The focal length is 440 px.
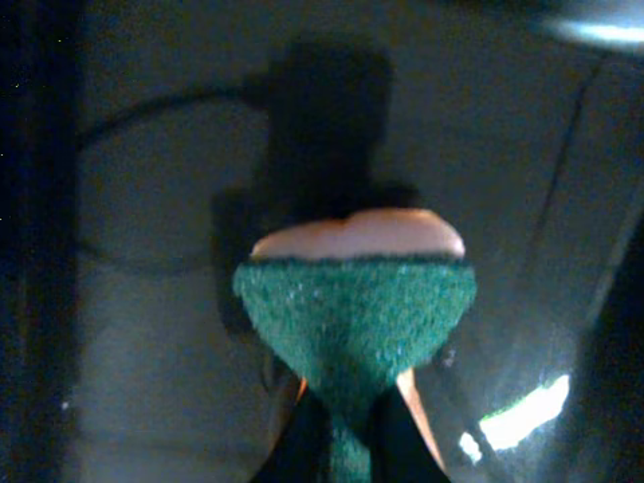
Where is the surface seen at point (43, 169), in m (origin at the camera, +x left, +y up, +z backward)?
(0.064, 0.017, -0.105)

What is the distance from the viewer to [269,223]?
0.109 m

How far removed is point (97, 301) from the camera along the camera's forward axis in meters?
0.115

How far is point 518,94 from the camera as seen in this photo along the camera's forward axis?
9.8 centimetres

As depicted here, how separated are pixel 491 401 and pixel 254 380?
0.070 metres

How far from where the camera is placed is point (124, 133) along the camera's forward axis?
10.2 cm

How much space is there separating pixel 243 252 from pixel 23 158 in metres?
0.053

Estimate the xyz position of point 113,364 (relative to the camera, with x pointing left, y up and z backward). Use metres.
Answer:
(0.056, -0.033, -0.121)

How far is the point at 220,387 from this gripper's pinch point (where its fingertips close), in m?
0.045

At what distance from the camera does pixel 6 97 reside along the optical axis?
0.100m

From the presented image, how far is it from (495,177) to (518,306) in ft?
0.122

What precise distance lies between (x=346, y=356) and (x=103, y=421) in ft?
0.277

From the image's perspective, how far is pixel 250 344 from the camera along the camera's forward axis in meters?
0.120

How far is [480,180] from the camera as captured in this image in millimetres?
104

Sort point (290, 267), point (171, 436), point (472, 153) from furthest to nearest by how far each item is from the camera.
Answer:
1. point (171, 436)
2. point (472, 153)
3. point (290, 267)

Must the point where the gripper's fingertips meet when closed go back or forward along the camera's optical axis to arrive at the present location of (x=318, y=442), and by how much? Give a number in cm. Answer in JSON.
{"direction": "back", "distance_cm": 2.4}

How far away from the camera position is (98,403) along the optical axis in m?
0.125

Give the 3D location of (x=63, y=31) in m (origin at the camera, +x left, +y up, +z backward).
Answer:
(0.054, 0.044, -0.096)

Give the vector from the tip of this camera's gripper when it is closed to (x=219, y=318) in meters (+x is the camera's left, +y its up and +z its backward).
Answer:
(0.033, 0.014, -0.022)

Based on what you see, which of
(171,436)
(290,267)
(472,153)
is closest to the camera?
(290,267)

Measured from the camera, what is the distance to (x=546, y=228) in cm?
10.8

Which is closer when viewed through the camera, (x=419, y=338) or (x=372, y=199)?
(x=419, y=338)

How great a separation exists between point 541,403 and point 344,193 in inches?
3.47

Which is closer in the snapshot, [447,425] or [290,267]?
[290,267]

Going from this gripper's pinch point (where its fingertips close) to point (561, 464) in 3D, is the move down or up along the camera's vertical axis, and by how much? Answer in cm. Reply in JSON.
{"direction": "down", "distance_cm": 3.8}

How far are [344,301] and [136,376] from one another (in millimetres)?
73
